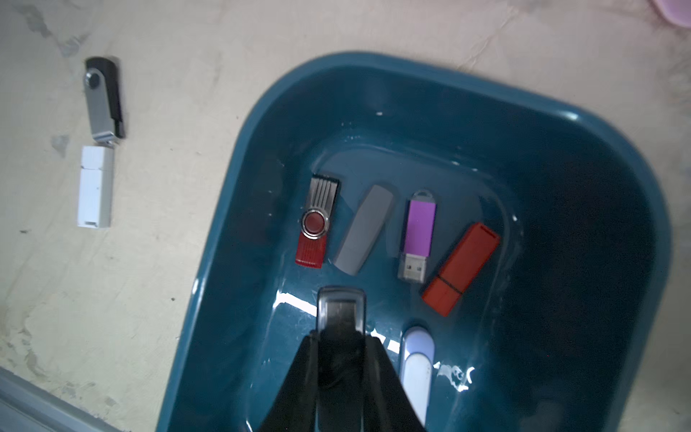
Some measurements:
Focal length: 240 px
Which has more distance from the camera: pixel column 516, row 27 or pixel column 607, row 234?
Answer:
pixel column 516, row 27
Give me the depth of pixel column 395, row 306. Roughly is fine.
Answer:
16 centimetres
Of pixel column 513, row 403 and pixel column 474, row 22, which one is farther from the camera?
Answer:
pixel column 474, row 22
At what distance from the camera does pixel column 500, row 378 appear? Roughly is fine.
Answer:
14 centimetres
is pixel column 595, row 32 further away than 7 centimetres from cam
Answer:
yes
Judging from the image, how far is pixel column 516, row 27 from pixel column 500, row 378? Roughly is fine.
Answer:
20 centimetres
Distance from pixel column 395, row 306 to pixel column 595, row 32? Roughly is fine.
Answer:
20 centimetres
